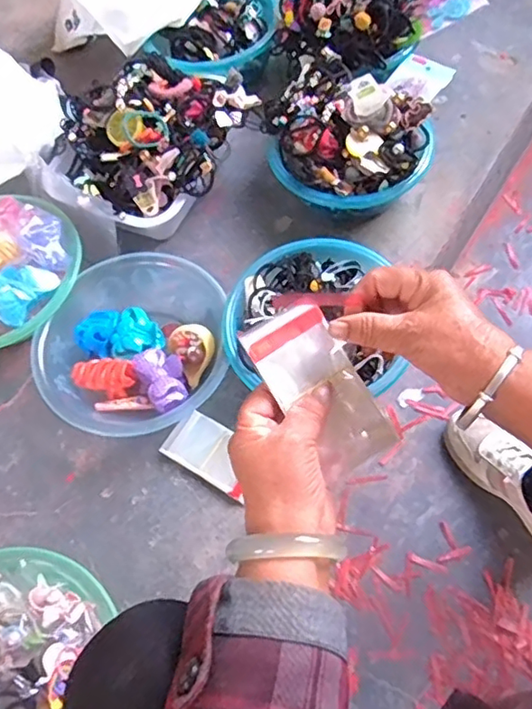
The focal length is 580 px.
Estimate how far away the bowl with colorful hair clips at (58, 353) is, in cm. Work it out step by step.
Edge pixels: (30, 364), (228, 364)
Actual size ~ 24.8 cm
Size in the image = 228 - 30 = 198 px
Distance from the camera = focal length * actual size / size in the image = 580 * 24.8 / 198 = 72.6 cm
